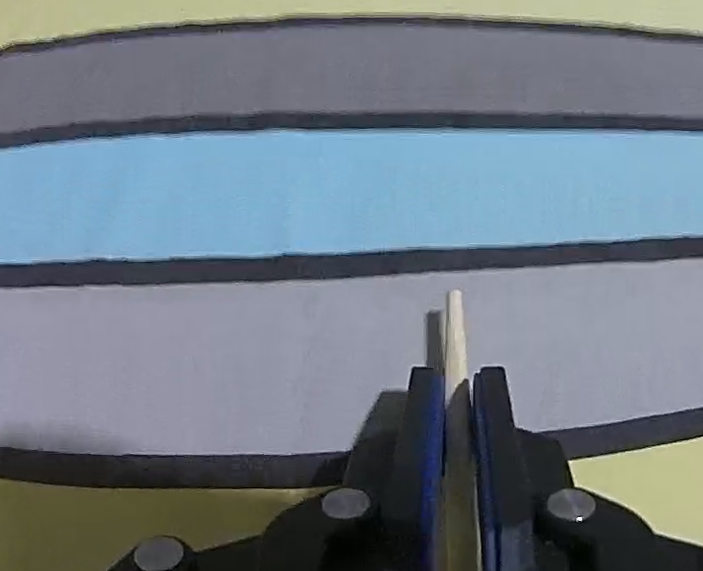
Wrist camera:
The camera is separated from the surface at (x=232, y=408) by 0.135m.
The range from the camera to the surface at (x=249, y=104) is 0.183m.
As far as I can tell, the surface at (x=440, y=75) is 0.190m from the camera.
In this image, the depth of the surface at (x=256, y=419) is roughly 0.134m.
The estimated depth of the surface at (x=640, y=400) from the camera is 0.133m.
